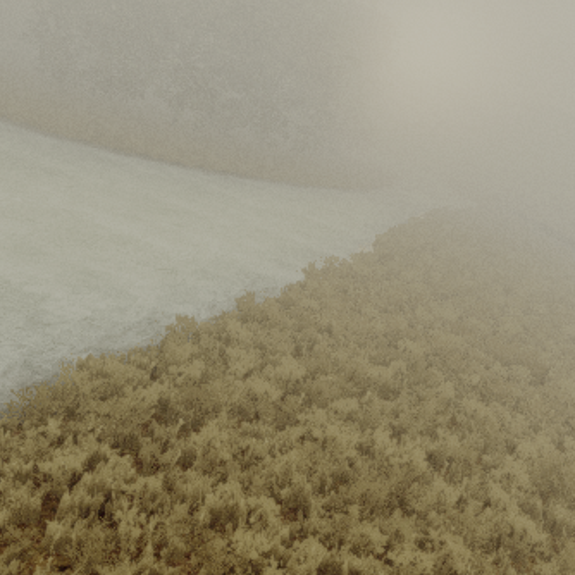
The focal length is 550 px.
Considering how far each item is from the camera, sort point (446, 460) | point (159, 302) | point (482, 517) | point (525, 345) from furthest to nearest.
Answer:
point (525, 345) → point (159, 302) → point (446, 460) → point (482, 517)

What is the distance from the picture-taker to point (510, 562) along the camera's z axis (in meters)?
7.51

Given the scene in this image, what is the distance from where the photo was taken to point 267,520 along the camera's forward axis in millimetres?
7070

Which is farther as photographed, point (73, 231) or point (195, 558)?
point (73, 231)

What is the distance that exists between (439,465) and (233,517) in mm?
3701

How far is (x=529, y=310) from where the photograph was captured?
19338 mm

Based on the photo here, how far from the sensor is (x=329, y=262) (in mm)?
18341

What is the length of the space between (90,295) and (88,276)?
3.94 ft

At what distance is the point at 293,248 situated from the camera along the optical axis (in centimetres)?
2084

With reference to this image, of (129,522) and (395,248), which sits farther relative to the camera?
(395,248)

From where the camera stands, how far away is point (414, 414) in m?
10.2

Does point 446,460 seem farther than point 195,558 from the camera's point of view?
Yes

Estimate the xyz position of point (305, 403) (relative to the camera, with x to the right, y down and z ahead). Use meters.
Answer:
(0.40, 1.95, 10.10)

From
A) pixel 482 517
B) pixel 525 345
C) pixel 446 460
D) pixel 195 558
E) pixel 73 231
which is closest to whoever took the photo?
pixel 195 558

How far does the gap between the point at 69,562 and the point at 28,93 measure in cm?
3479

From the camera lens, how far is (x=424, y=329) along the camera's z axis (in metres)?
14.6

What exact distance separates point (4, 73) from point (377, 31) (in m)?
33.8

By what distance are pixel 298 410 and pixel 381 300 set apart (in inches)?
294
